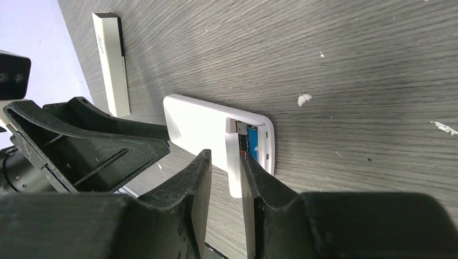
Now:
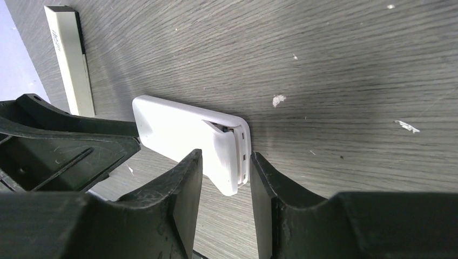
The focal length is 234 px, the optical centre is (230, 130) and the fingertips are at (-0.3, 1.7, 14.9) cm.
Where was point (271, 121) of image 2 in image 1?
[296, 120]
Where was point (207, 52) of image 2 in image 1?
[235, 51]
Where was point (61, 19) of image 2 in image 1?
[105, 24]
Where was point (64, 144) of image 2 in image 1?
[103, 144]
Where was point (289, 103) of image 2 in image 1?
[314, 103]
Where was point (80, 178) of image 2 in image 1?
[115, 176]
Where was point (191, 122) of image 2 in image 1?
[216, 120]
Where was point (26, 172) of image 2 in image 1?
[71, 167]
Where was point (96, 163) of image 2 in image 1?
[129, 163]
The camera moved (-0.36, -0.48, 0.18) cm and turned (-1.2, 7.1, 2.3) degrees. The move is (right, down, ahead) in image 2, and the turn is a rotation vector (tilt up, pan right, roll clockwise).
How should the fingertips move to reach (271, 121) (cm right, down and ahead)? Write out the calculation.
In image 1: (296, 120)
Lens distortion: small
Without the rotation = (296, 120) rotated by (1.2, -7.1, -2.3) degrees = (265, 113)
Disparity in y = 113 - 121 = -8 px, too small to triangulate
Estimated depth: about 15.0 cm
Right of the camera = (x - centre x) * depth / focal length = (271 - 230) * 15.0 / 234 = 2.6 cm
Down from the camera = (y - centre y) * depth / focal length = (121 - 130) * 15.0 / 234 = -0.6 cm
From the fingertips = (right, down, depth) - fingertips = (2.6, -0.6, 15.0) - (-0.3, 1.7, 14.9) = (2.9, -2.3, 0.1) cm
Between the fingers? no
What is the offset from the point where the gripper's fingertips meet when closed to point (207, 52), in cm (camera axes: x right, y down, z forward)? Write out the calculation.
In image 1: (235, 51)
Lens distortion: small
Without the rotation = (235, 51) rotated by (1.2, -7.1, -2.3) degrees = (203, 45)
Disparity in y = 45 - 52 = -7 px, too small to triangulate
Estimated depth: about 16.5 cm
Right of the camera = (x - centre x) * depth / focal length = (207 - 230) * 16.5 / 234 = -1.6 cm
Down from the camera = (y - centre y) * depth / focal length = (52 - 130) * 16.5 / 234 = -5.5 cm
From the fingertips = (right, down, depth) - fingertips = (-1.6, -5.5, 16.5) - (-0.3, 1.7, 14.9) = (-1.3, -7.2, 1.6) cm
Between the fingers? no
